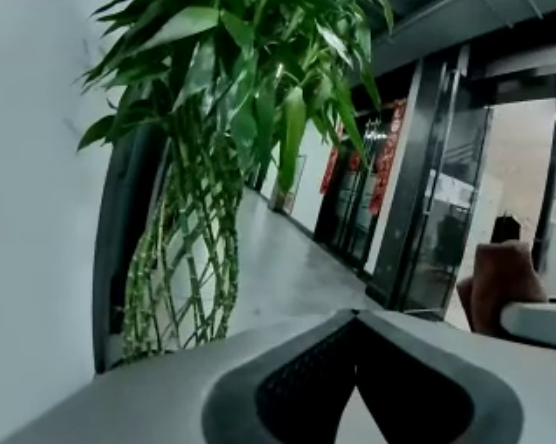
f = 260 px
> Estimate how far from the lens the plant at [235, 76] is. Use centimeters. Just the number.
36.9
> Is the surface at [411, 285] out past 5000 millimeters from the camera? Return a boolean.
false
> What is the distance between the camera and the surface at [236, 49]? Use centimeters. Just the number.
37.8
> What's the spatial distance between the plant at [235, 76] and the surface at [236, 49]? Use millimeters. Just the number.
55
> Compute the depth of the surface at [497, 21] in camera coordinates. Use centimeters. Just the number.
134.5
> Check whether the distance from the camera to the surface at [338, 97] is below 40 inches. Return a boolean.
true
